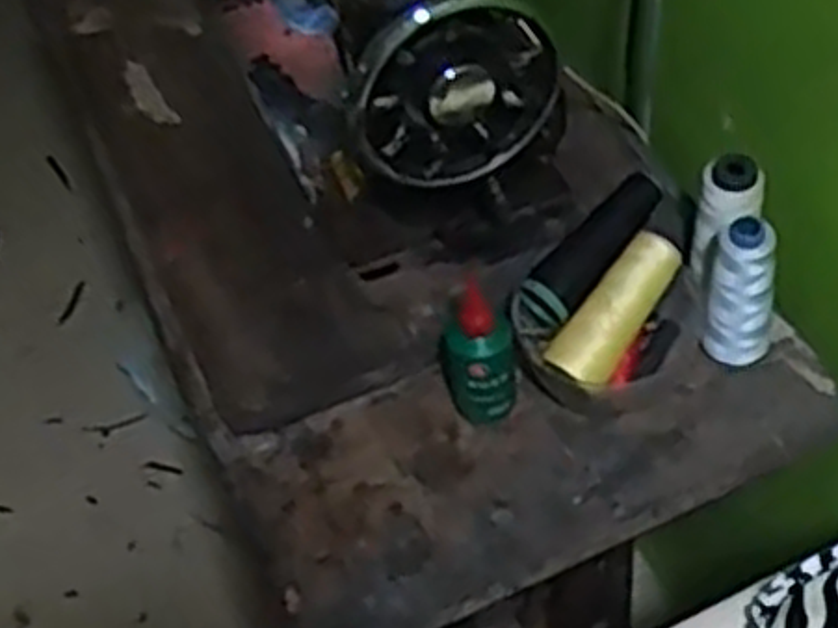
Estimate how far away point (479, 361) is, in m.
0.767
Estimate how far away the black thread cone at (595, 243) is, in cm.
80.9
